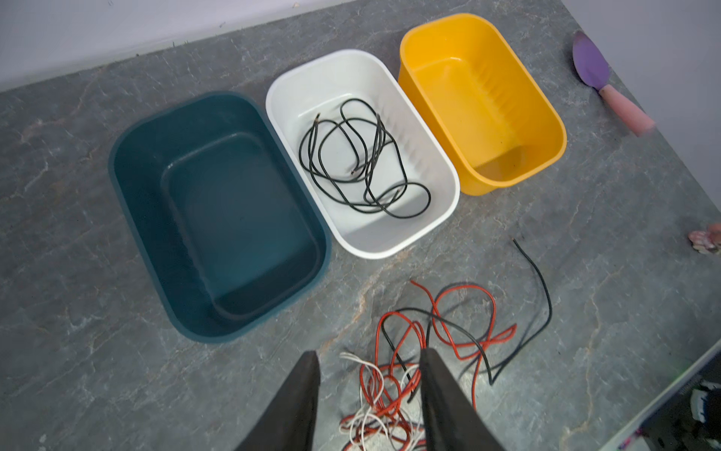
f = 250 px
Which side edge of the image, right or left, would the teal bin at [229, 227] reach first if pushed sideways along the shortest route out?
Left.

Which side of the teal bin at [229, 227] do I nudge, left or right, so it ends up farther from the middle of the image?
Right.

